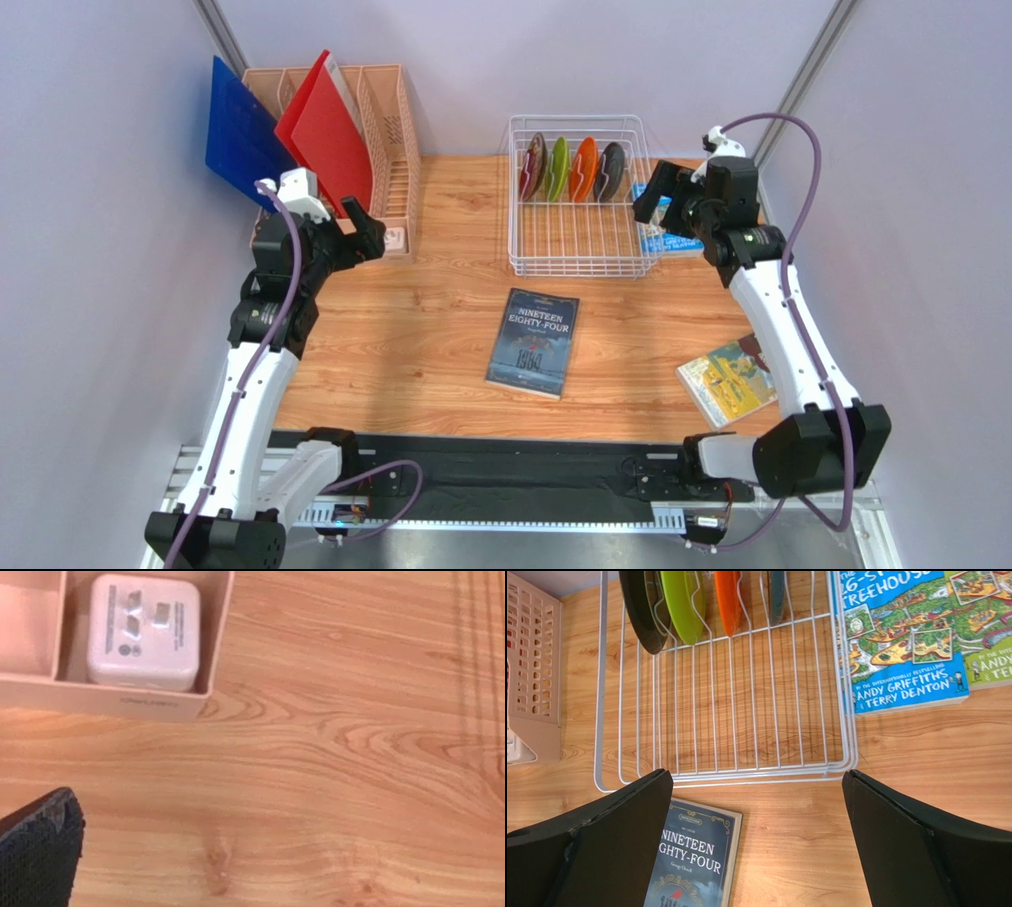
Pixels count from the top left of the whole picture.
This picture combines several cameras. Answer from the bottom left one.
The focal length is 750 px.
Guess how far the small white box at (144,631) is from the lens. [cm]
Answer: ~38.9 centimeters.
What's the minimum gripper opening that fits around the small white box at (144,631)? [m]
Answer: ~0.056 meters.
